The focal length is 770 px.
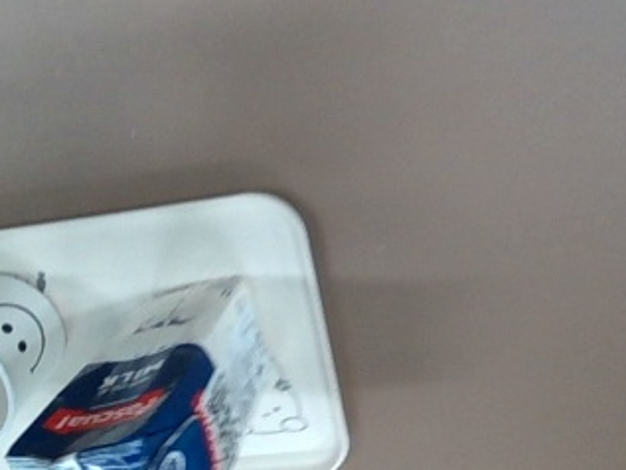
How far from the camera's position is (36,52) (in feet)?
1.586

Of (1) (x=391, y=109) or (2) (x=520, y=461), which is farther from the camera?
(2) (x=520, y=461)

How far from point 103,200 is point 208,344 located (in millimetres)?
148

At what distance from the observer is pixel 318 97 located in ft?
1.532

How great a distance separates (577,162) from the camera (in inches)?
18.05

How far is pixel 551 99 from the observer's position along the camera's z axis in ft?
1.468

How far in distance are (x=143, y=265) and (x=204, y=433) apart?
0.565ft

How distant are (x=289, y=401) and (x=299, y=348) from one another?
0.044 metres

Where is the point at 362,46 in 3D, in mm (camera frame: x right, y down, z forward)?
(30, -111, 453)

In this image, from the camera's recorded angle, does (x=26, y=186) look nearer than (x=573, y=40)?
No

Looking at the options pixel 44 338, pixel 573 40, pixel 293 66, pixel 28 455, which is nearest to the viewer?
pixel 28 455

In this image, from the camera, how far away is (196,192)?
1.642 ft

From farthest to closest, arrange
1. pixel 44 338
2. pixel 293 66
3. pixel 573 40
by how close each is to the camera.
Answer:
pixel 44 338
pixel 293 66
pixel 573 40

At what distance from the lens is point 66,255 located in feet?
1.722

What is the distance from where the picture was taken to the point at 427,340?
1.688 ft

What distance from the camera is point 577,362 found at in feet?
1.655

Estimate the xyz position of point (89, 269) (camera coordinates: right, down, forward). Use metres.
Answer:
(-0.151, 0.024, 0.527)

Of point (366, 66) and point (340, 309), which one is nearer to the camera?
point (366, 66)

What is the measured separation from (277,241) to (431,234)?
0.099 metres

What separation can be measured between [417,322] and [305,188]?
11.8 cm

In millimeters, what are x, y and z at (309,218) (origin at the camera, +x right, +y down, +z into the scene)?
(-2, -11, 496)

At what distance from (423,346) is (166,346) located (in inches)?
7.28

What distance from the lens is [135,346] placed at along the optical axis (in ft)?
1.419
